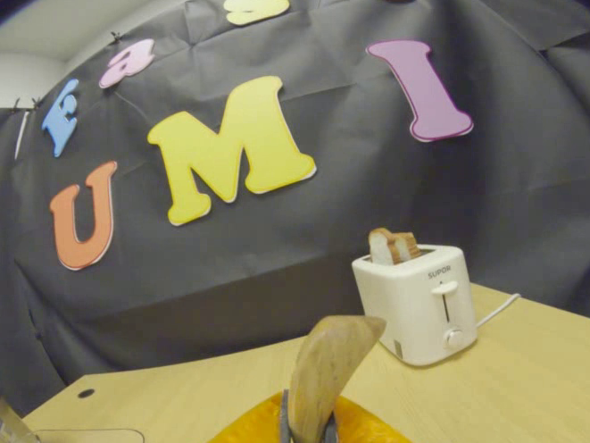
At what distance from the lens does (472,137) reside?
54.2cm

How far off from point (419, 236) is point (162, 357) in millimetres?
703

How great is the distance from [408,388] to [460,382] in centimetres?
7.0

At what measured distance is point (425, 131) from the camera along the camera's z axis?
1.793 ft

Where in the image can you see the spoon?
(324, 365)

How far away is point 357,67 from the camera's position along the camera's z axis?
575 millimetres

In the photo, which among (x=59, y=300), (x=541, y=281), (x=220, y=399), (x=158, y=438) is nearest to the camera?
(x=158, y=438)

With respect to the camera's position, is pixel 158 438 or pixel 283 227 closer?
pixel 158 438

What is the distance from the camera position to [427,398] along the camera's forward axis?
25.9 centimetres

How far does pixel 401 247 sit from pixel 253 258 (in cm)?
29.8

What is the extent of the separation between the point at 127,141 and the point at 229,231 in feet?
1.427

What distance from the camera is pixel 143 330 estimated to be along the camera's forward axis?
2.070 feet

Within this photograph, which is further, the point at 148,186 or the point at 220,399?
the point at 148,186

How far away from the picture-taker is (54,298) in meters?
0.691

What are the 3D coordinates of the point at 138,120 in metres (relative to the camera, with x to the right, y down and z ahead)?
(-0.414, -0.339, 0.680)

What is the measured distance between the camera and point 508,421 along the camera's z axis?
16.4cm

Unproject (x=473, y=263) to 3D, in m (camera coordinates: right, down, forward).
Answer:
(0.390, 0.082, 0.554)

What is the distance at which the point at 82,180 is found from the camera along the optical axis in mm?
707
